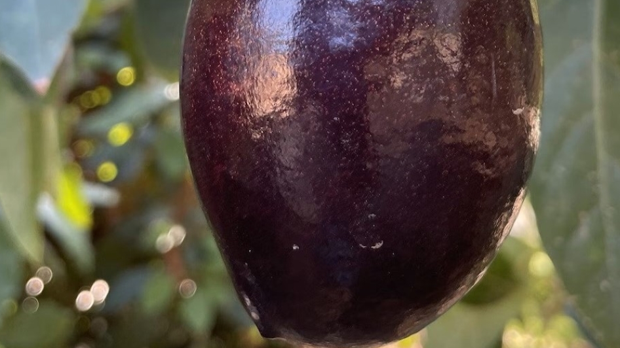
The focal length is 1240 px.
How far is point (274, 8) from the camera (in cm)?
26.0
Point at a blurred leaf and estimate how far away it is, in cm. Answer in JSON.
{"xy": [16, 162], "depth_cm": 42.7}
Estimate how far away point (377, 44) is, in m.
0.255
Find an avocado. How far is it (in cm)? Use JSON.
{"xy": [360, 50], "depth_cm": 25.5}
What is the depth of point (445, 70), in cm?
25.7
